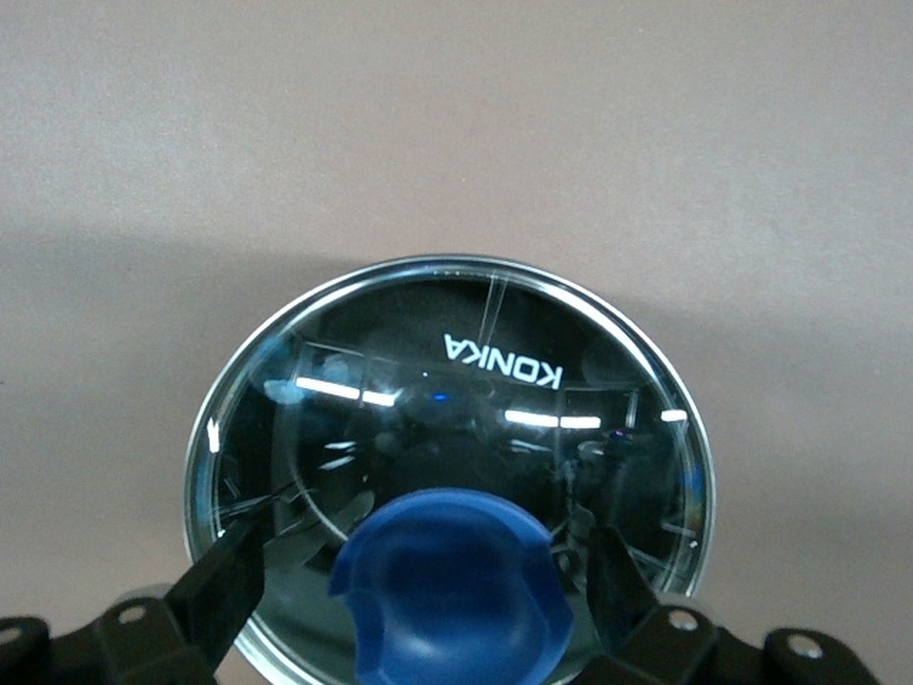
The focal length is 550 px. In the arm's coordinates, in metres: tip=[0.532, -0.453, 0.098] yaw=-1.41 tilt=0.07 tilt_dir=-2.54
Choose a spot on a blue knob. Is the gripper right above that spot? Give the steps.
Blue knob: pixel (452, 585)
Spot straight below the gripper: (426, 557)
Offset right in the picture ≈ 0.008 m
Offset up in the picture ≈ 0.009 m (measured in the arm's xy plane; from this camera angle, the point appears below the landing spot)
Picture right, in the arm's axes = (cos(yaw), sin(yaw)) = (cos(-1.41), sin(-1.41)) = (0.160, -0.987)
Picture up, in the arm's axes = (-sin(yaw), cos(yaw)) = (0.987, 0.160)
Move = offset right × picture right + offset up × picture up = 0.008 × (0.160, -0.987) + 0.009 × (0.987, 0.160) = (0.010, -0.006) m
New position = tip + move = (0.532, -0.453) + (0.010, -0.006) = (0.542, -0.459) m
Distance to move = √(0.010² + (-0.006)²) = 0.012 m
Lined up (within 0.02 m)? 0.012 < 0.02, so yes
